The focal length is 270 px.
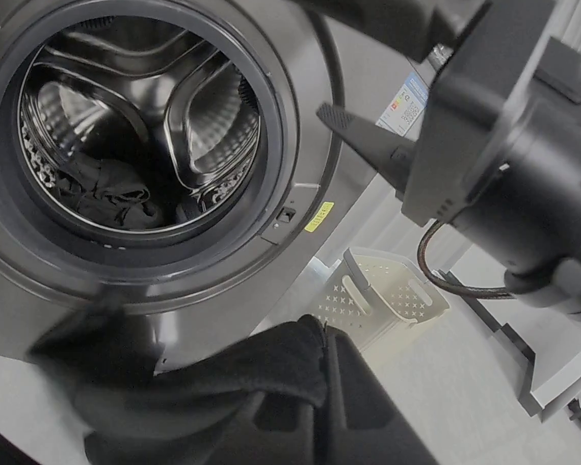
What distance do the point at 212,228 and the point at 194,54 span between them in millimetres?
321

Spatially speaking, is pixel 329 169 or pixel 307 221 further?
pixel 307 221

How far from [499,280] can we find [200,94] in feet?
7.94

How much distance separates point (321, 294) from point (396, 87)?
578mm

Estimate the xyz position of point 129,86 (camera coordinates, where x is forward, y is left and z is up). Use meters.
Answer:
(0.401, 0.304, 0.256)

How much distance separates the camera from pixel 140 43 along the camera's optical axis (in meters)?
0.35

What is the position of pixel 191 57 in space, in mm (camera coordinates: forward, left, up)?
(404, 188, 311)

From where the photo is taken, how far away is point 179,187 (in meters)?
0.58

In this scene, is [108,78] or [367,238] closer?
[108,78]

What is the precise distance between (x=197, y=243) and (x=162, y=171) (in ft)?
0.87

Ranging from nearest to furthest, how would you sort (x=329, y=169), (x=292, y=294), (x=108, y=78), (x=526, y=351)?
(x=329, y=169) → (x=108, y=78) → (x=292, y=294) → (x=526, y=351)

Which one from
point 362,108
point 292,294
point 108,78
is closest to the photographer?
point 362,108

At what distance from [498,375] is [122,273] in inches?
78.85

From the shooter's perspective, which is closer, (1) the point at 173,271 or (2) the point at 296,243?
(1) the point at 173,271

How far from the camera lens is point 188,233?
1.274 feet

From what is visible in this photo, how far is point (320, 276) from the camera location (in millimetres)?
1169

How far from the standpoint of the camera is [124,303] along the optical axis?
34.8 cm

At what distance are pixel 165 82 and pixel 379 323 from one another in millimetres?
673

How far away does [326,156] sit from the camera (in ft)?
1.04

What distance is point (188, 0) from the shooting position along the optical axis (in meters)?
0.15

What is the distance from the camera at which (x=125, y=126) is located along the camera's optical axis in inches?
17.61

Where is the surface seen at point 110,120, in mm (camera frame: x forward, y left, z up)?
(432, 357, 205)

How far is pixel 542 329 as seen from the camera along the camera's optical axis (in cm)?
165.3
